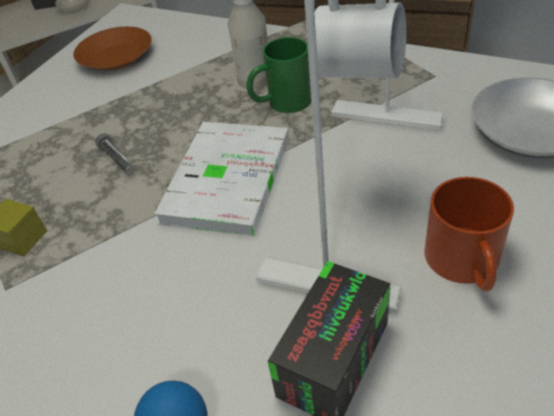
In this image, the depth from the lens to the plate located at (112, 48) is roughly 1.07 meters.
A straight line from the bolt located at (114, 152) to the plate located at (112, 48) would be 0.34 meters long.
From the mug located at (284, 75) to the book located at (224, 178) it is 0.19 meters.
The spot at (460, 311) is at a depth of 0.61 meters.
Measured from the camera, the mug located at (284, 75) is 0.83 meters away.
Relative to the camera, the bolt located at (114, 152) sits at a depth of 0.82 meters.
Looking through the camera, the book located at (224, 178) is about 0.75 meters away.
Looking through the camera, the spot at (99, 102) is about 0.95 meters away.
